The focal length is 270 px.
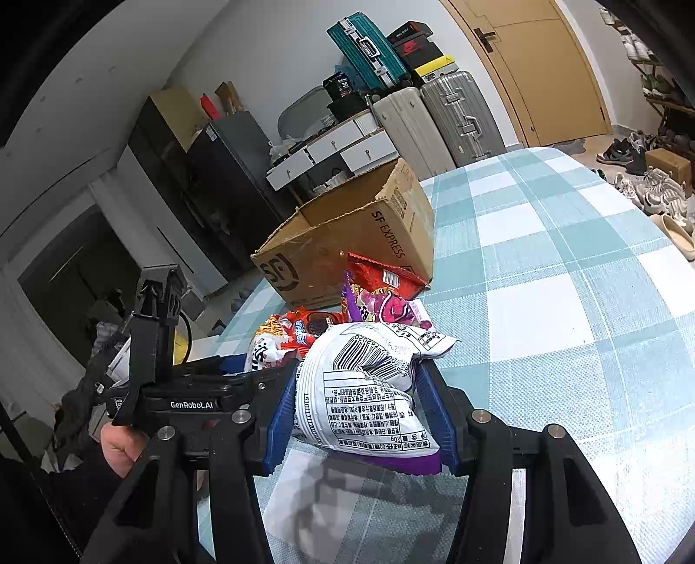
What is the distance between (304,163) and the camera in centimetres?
174.9

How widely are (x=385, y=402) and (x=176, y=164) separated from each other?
2952 millimetres

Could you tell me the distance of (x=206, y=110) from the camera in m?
1.69

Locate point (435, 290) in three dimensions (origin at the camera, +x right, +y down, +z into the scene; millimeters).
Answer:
(78, -10, 264)

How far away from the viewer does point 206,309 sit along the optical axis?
6.004ft

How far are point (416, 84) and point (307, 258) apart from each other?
177.2 centimetres

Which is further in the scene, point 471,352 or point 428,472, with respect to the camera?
point 471,352

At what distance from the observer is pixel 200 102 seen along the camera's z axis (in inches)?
71.40

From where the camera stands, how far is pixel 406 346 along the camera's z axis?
0.359 ft

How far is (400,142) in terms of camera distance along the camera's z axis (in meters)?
1.53

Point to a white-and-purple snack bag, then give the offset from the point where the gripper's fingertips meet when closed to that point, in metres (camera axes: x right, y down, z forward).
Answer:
(361, 391), offset (-0.001, -0.003, -0.035)

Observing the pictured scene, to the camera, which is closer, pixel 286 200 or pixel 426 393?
pixel 426 393

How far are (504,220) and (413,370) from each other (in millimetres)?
277

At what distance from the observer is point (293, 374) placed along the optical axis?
104mm

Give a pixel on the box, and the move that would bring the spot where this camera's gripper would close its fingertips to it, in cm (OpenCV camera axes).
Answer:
(348, 243), offset (-1.3, -9.4, 13.9)

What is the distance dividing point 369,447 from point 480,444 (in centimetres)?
4.4

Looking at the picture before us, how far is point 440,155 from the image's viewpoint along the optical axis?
4.985 ft

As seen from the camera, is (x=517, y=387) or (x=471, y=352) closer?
(x=517, y=387)

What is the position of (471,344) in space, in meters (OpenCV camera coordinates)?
(0.087, 0.035, 0.194)
